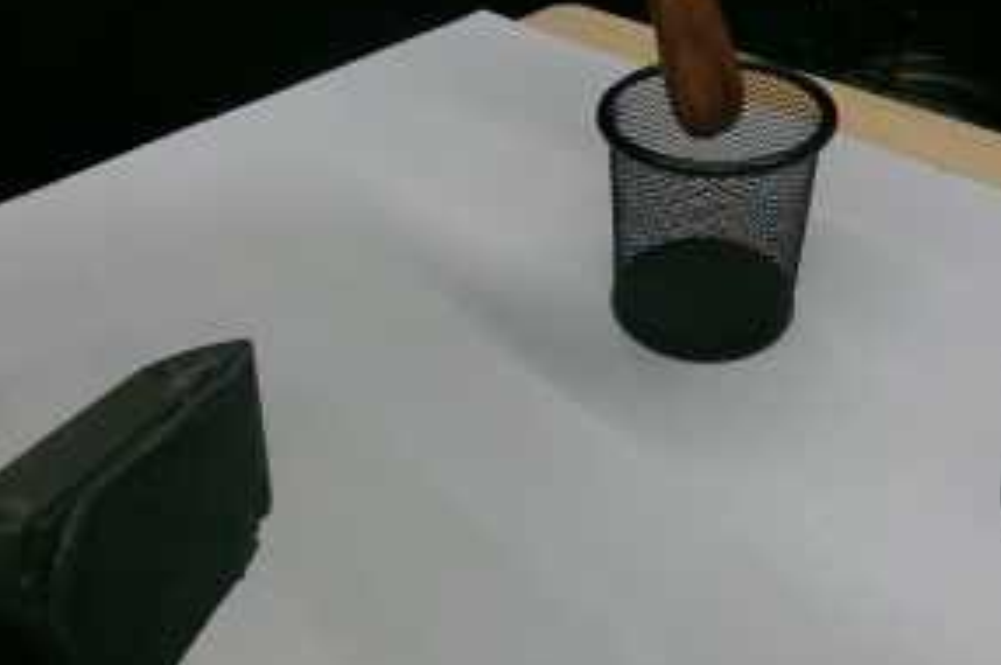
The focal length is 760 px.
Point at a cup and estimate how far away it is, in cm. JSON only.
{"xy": [708, 190], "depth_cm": 26.5}
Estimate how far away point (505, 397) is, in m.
0.318
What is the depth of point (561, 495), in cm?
28.0
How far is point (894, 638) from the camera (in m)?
0.232
